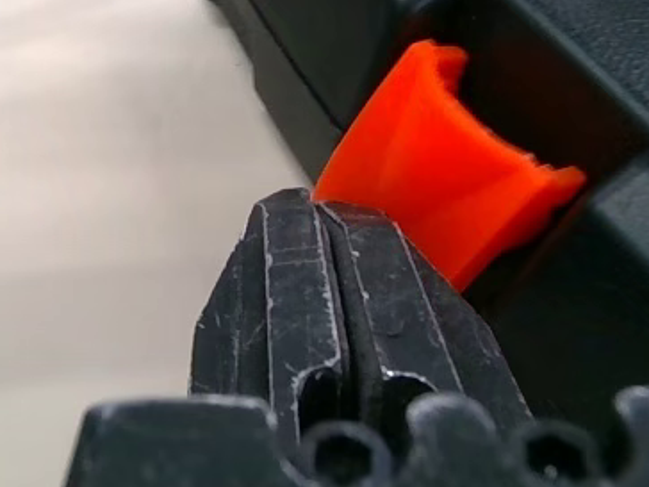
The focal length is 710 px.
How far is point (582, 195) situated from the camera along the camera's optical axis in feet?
0.291

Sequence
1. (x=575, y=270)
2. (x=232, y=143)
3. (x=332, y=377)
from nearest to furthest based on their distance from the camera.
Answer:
1. (x=332, y=377)
2. (x=575, y=270)
3. (x=232, y=143)

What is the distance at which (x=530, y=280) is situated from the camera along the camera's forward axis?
3.49 inches

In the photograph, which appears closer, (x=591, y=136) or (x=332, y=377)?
(x=332, y=377)

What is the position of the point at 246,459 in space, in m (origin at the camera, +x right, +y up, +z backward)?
(-0.005, -0.015, -0.050)

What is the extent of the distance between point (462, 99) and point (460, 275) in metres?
0.029

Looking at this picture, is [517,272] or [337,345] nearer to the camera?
[337,345]

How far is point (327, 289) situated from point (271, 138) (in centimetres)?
8.5

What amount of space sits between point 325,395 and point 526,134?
0.052m

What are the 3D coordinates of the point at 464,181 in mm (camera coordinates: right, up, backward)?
(17, 8, -90)

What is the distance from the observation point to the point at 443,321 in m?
0.071

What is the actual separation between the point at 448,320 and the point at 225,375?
23 millimetres

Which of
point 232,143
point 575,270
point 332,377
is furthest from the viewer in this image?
point 232,143

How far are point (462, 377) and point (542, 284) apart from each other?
0.095 ft

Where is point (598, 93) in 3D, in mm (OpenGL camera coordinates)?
(33, 18, -88)

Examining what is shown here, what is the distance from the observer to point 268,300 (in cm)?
7.0

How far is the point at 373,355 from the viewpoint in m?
0.065

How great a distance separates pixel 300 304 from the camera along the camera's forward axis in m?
0.070

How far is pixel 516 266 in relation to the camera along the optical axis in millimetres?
92

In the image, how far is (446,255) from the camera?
90 mm

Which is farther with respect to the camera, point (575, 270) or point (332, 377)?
point (575, 270)

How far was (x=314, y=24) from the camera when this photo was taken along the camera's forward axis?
116 millimetres
